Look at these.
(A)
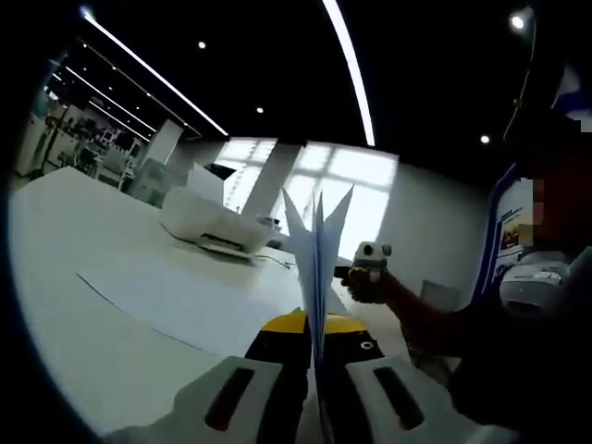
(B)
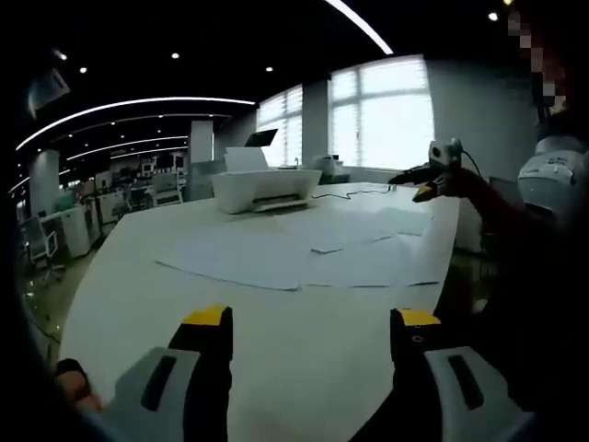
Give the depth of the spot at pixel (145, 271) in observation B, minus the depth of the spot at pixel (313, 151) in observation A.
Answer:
-3.2 m
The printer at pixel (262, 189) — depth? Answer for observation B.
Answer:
0.7 m
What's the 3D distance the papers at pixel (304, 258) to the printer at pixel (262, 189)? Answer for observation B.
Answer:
0.4 m
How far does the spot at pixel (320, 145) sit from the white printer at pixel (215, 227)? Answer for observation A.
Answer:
3.2 m
